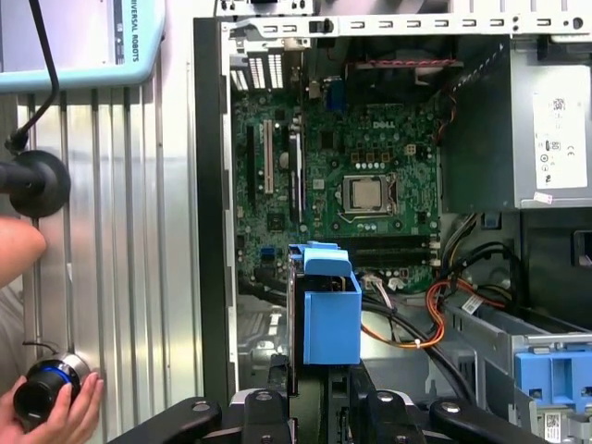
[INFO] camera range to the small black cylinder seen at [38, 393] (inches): 15.9
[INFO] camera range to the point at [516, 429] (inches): 3.7
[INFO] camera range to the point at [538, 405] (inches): 11.4
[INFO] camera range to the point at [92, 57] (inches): 16.6
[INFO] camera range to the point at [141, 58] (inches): 16.2
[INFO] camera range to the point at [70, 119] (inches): 17.8
